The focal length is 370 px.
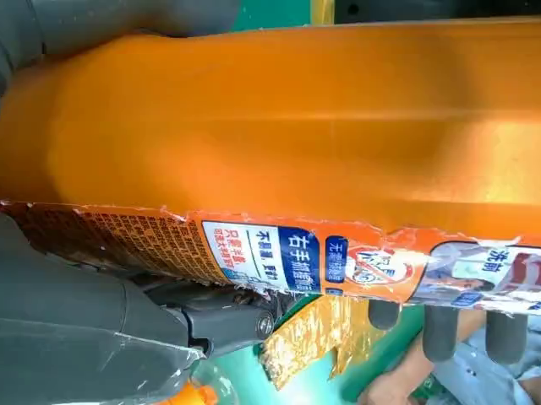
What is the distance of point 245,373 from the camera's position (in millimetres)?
400

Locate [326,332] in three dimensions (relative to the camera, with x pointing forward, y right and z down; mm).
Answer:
(467, 70, 164)

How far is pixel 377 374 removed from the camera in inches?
26.41

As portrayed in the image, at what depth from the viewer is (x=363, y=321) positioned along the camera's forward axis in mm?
524

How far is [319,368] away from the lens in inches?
19.93

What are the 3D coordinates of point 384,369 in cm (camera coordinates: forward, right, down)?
(67.9, 20.6, 30.5)

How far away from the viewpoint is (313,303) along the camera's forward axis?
1.363 feet

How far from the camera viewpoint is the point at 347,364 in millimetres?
559

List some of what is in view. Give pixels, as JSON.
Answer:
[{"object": "torn label", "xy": [289, 254]}]

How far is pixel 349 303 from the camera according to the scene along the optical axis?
18.54 inches

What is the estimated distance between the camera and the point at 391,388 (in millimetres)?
653
